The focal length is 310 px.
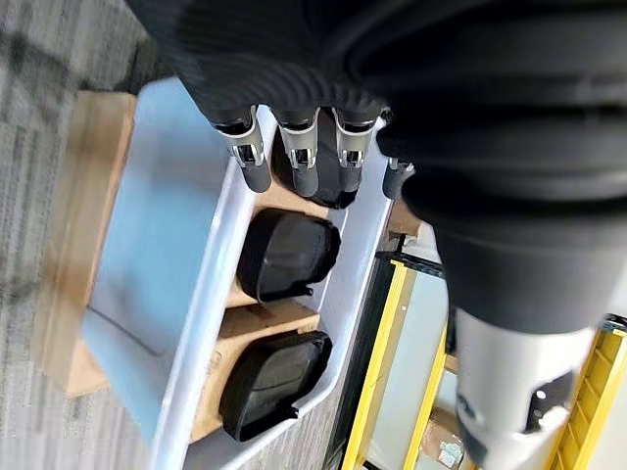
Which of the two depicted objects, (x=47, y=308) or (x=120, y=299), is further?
(x=47, y=308)

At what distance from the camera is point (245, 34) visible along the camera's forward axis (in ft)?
0.221

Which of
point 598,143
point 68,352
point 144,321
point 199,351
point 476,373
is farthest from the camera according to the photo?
point 68,352

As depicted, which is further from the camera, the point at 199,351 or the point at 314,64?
the point at 199,351

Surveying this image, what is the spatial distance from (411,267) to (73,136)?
1148 millimetres

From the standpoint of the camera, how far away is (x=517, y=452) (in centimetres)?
6.9

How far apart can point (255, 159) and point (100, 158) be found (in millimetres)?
397

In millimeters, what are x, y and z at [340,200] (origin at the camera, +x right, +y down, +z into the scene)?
(34, -88, 508)

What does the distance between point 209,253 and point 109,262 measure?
0.794 feet

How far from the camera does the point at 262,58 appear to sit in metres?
0.075

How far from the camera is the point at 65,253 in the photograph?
1.544ft

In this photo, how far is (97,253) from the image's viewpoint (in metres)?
0.428

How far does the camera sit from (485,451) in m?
0.073

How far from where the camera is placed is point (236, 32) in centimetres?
6.7

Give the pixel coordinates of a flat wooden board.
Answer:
(90,229)

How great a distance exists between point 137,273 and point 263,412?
0.248m

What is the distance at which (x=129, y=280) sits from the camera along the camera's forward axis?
0.386 meters

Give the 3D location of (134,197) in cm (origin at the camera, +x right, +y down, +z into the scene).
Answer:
(-23.7, -7.1, 39.5)
